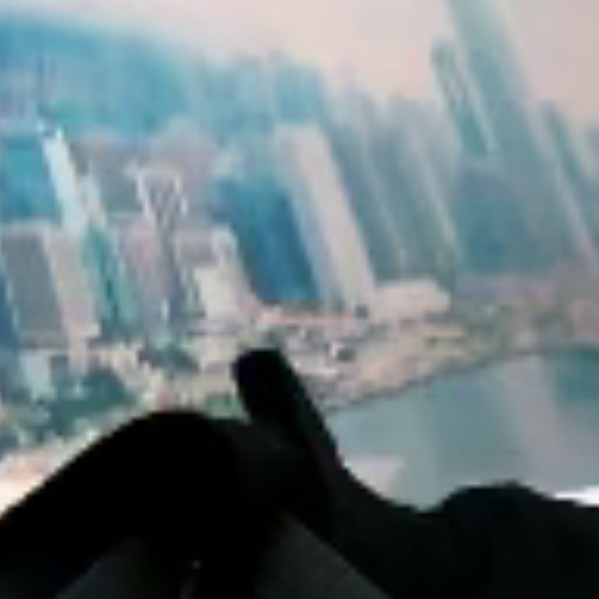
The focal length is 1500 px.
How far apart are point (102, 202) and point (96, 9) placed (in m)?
0.139

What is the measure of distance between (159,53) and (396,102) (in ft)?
0.564

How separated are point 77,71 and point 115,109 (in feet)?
0.101

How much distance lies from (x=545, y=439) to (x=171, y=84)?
0.311m

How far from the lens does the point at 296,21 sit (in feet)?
3.223

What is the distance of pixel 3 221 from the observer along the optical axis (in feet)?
2.598

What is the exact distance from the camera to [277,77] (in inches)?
37.36

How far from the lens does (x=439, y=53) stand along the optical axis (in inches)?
40.95

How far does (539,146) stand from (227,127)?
0.814 feet

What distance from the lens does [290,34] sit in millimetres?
974

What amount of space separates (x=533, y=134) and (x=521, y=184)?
5.1 centimetres

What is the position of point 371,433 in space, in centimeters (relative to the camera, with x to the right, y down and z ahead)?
(4.0, 7.6, 84.9)

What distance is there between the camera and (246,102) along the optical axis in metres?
0.925

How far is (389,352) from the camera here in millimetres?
885

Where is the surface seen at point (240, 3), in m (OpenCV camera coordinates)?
(-0.038, -0.190, 0.964)

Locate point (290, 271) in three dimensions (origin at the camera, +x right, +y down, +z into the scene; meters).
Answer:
(-0.006, -0.016, 0.876)

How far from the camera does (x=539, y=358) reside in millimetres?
944

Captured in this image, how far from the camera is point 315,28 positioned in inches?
38.93
